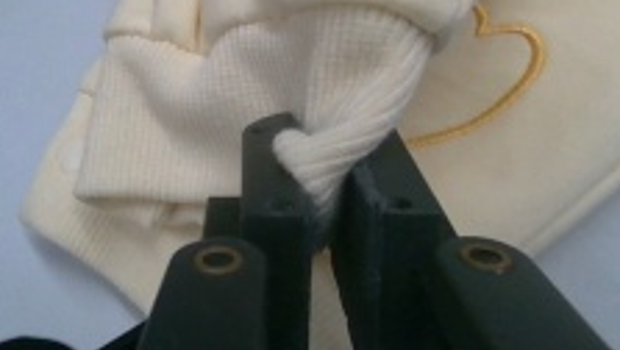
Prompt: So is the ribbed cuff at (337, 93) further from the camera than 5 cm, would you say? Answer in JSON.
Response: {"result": true}

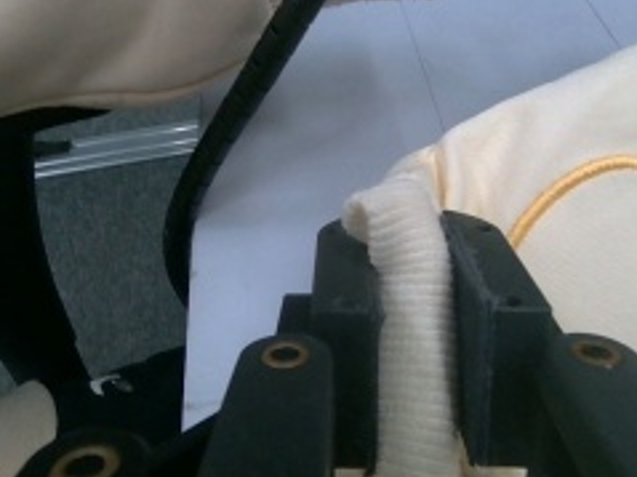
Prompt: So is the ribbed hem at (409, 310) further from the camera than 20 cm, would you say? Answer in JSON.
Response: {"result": false}

